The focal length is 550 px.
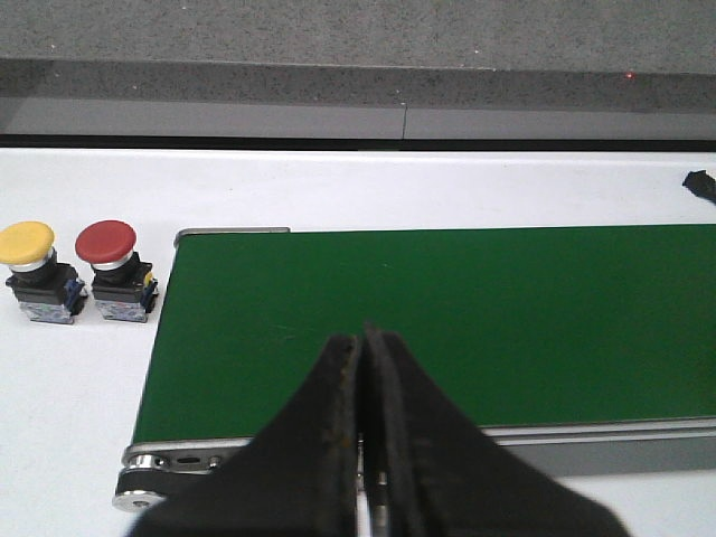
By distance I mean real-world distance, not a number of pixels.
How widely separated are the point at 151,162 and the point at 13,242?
0.20m

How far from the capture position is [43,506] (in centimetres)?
32.3

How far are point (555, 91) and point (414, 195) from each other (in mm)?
166

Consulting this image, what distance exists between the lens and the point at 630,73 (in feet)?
1.68

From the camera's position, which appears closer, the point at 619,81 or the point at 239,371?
the point at 239,371

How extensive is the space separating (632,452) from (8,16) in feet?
2.13

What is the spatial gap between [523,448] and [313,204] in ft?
0.95

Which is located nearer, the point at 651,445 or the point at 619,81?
the point at 651,445

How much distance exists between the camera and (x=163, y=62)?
1.623 feet

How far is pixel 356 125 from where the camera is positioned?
559mm

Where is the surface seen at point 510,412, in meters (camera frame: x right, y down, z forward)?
(0.083, 0.092, 0.301)

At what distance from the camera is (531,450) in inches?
12.31

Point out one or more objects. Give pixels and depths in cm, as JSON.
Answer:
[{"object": "belt", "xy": [505, 314], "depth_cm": 34.6}, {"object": "red button", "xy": [113, 285], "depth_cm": 38.9}]

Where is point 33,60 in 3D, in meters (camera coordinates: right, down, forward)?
(-0.289, -0.162, 0.491)

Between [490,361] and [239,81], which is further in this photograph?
[239,81]

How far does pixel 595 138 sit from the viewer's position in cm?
58.5

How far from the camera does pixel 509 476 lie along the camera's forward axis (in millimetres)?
64

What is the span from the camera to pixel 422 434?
74mm
